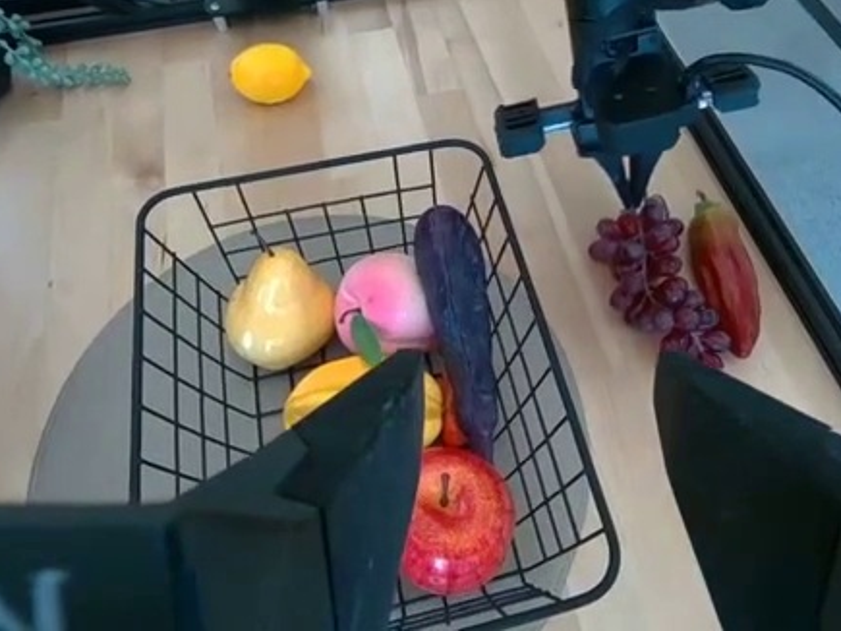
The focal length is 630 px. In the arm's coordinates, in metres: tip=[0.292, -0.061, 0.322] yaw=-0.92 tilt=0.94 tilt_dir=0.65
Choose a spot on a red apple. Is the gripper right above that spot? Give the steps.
Red apple: at (459, 540)
Spot straight below the gripper: (485, 605)
Gap right in the image: about -0.015 m
Gap up in the image: about 0.025 m
Image right, in the arm's axes = (cos(yaw), sin(yaw)) = (cos(-0.92), sin(-0.92)) = (0.606, -0.796)
Image up, in the arm's axes = (-sin(yaw), cos(yaw)) = (0.796, 0.606)
Move = gap right * image right + gap up * image up = -0.015 * (0.606, -0.796) + 0.025 * (0.796, 0.606) = (0.011, 0.027) m
New position = tip + move = (0.292, -0.061) + (0.011, 0.027) = (0.303, -0.034) m
Distance to move = sqrt(0.011^2 + 0.027^2) = 0.029 m
Lined up (within 0.02 m)? 0.029 >= 0.02, so no
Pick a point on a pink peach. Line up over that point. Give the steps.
Pink peach: at (381, 289)
Spot straight below the gripper: (485, 605)
Gap right in the image: about -0.068 m
Gap up in the image: about 0.183 m
Image right, in the arm's axes = (cos(yaw), sin(yaw)) = (cos(-0.92), sin(-0.92)) = (0.606, -0.796)
Image up, in the arm's axes = (-sin(yaw), cos(yaw)) = (0.796, 0.606)
Move = gap right * image right + gap up * image up = -0.068 * (0.606, -0.796) + 0.183 * (0.796, 0.606) = (0.104, 0.165) m
New position = tip + move = (0.292, -0.061) + (0.104, 0.165) = (0.396, 0.104) m
Distance to move = sqrt(0.104^2 + 0.165^2) = 0.195 m
Lined up before moving (within 0.02 m)? 0.195 >= 0.02, so no
